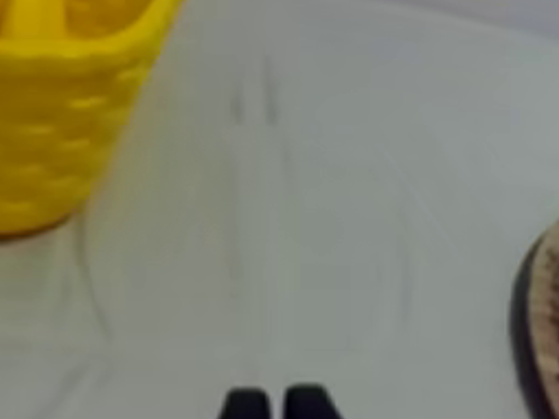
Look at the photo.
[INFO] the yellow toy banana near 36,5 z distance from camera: 50 cm
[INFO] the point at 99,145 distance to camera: 38 cm
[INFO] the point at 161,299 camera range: 39 cm
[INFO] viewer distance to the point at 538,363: 40 cm
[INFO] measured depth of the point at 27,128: 34 cm
